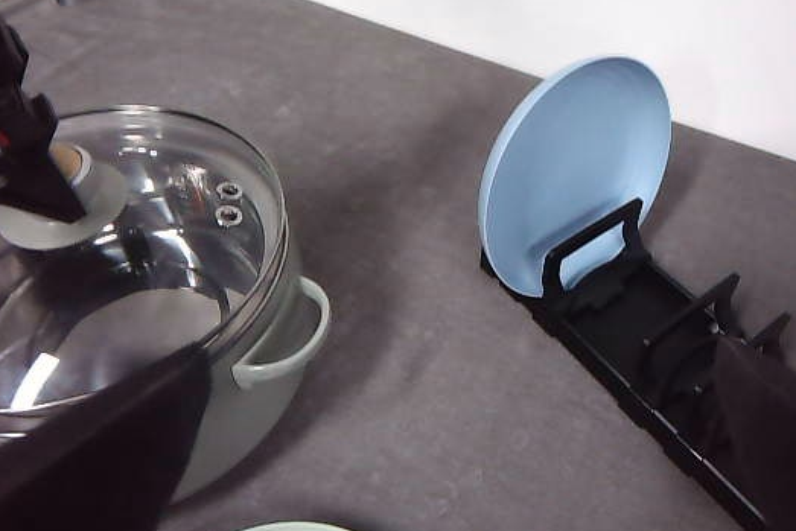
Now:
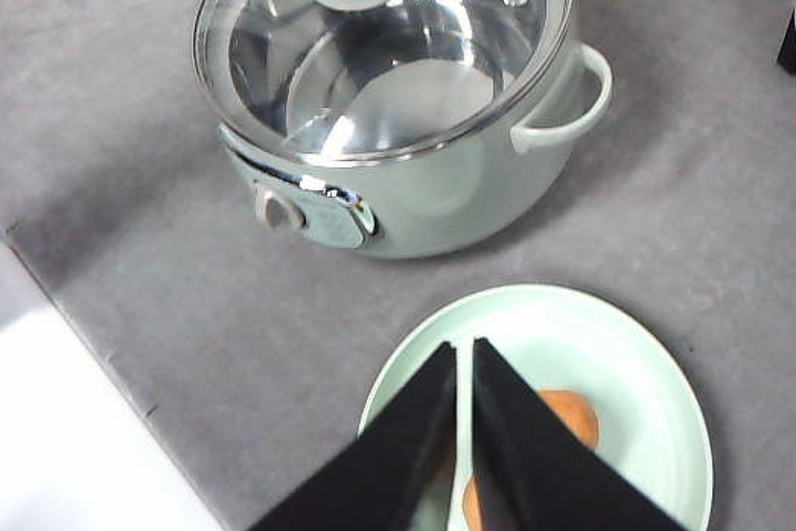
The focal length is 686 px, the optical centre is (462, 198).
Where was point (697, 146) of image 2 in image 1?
[422, 350]
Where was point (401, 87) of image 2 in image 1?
[118, 321]
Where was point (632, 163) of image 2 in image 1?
[365, 374]
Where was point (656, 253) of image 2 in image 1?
[394, 463]
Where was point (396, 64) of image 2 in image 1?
[112, 299]
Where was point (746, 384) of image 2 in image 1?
out of view
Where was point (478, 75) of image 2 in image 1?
[206, 301]
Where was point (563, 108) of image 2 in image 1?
[287, 336]
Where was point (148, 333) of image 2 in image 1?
out of view
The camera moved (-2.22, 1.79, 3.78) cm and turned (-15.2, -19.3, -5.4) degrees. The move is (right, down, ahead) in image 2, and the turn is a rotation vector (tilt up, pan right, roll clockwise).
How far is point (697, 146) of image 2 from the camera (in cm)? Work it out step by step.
Same point in image 1: (422, 350)
Lens distortion: small
With the camera's turn undone = (422, 350) rotated by (15.2, 19.3, 5.4) degrees = (652, 173)
Shift in x = 652 − 697 = -45 px
Pixels from centre = 652 − 462 = 190 px
Depth = (focal length × move right − pixels from centre × move ahead) ÷ shift = (686 × (-2.22) − 190 × 3.78) ÷ (-45) = (-1522.92 − 718.2) ÷ (-45) = -2241.12 ÷ (-45) = 49.8 cm
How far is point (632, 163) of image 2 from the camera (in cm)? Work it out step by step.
Same point in image 1: (365, 374)
Lens distortion: small
With the camera's turn undone = (365, 374) rotated by (15.2, 19.3, 5.4) degrees = (592, 189)
Shift in x = 592 − 632 = -40 px
Pixels from centre = 592 − 462 = 130 px
Depth = (focal length × move right − pixels from centre × move ahead) ÷ shift = (686 × (-2.22) − 130 × 3.78) ÷ (-40) = (-1522.92 − 491.4) ÷ (-40) = -2014.32 ÷ (-40) = 50.4 cm
